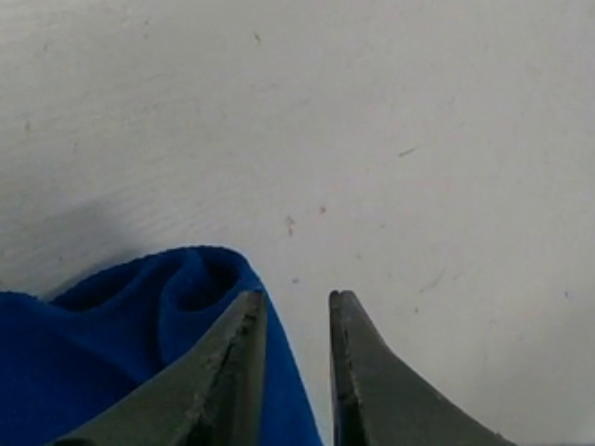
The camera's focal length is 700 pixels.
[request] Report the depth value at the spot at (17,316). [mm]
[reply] 187 millimetres
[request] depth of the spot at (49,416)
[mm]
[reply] 192 millimetres
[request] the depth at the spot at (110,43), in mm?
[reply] 201 millimetres
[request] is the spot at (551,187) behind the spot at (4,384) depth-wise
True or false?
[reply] True
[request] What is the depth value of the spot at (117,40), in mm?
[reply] 203 millimetres
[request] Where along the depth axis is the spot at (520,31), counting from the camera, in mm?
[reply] 314 millimetres
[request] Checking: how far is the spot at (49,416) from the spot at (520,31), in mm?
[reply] 252 millimetres
